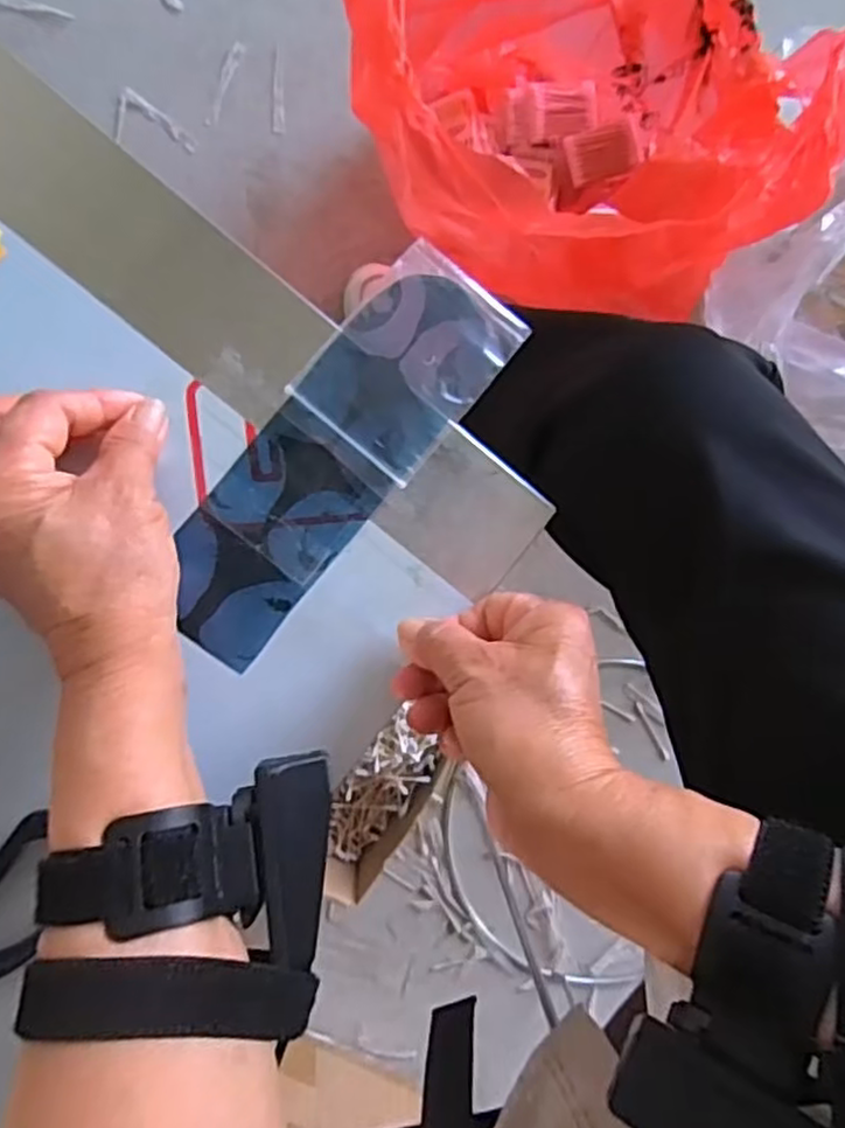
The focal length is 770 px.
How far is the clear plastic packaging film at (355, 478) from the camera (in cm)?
34.0
